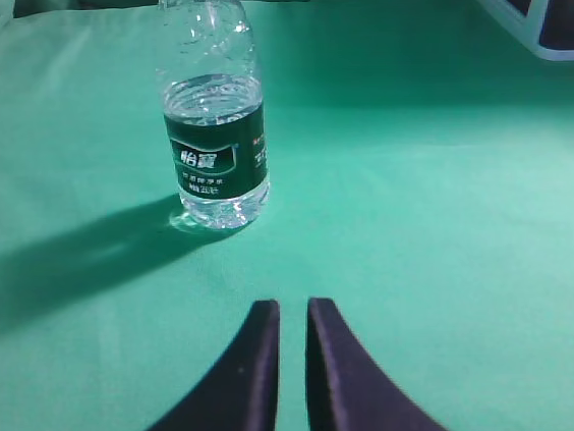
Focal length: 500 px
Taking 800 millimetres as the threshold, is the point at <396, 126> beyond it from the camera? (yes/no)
no

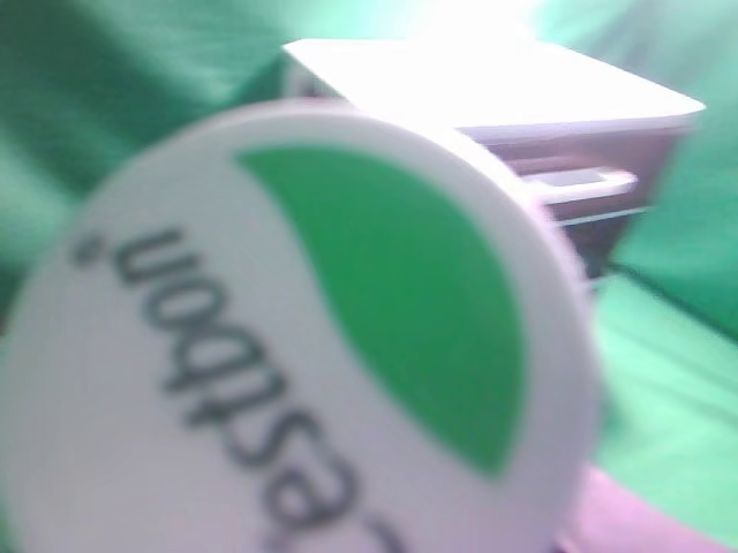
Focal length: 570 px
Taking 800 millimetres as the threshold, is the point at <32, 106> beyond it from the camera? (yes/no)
no

